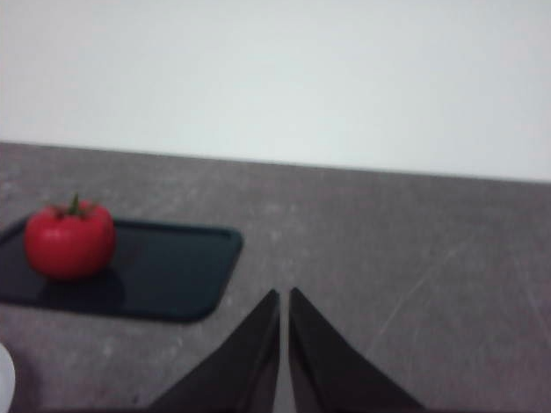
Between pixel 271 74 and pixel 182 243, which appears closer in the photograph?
pixel 182 243

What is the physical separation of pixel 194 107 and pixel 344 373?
677mm

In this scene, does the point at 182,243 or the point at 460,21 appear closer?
the point at 182,243

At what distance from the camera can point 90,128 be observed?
74.1 cm

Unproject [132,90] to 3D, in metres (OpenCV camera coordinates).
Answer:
(-0.251, -0.204, 0.702)

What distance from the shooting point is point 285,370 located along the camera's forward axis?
11.65 inches

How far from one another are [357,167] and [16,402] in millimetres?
586

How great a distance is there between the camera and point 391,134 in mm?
681

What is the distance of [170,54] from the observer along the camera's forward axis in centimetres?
66.9

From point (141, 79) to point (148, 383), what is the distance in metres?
0.552

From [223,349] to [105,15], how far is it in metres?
0.714

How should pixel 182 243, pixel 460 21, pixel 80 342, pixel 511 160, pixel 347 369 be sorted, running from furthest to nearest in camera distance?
pixel 511 160, pixel 460 21, pixel 182 243, pixel 80 342, pixel 347 369

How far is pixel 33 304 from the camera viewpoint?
35.2 centimetres

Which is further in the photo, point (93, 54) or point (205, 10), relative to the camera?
point (93, 54)

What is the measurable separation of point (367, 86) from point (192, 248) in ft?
1.328

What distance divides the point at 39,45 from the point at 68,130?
0.490 feet

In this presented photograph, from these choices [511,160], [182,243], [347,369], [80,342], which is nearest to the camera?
[347,369]

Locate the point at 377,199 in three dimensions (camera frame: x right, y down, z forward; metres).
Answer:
(0.152, -0.010, 0.589)

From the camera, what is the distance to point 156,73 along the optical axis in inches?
26.93

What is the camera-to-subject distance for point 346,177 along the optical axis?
67.1cm

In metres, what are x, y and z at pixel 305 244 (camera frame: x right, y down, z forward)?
(0.035, 0.045, 0.466)

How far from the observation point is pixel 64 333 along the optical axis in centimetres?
32.7

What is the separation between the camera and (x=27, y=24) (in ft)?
2.209
